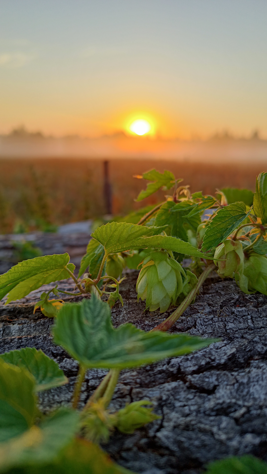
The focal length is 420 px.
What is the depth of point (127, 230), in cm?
22.3
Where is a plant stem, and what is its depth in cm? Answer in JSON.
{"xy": [185, 302], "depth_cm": 23.4}
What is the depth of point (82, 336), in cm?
16.9
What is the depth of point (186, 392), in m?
0.198
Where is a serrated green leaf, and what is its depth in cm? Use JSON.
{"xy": [111, 341], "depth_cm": 16.9}
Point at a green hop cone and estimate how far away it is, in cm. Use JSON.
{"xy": [159, 281], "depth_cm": 23.2}
